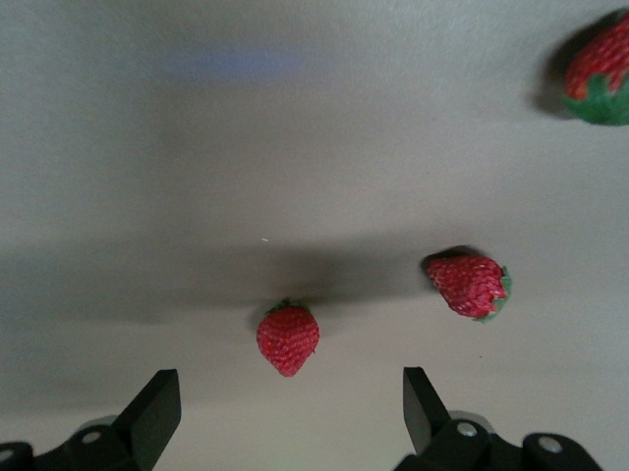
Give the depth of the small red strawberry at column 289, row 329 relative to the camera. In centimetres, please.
18.7 centimetres

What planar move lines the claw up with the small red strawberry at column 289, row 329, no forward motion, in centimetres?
left: 0.3 centimetres and up: 1.2 centimetres

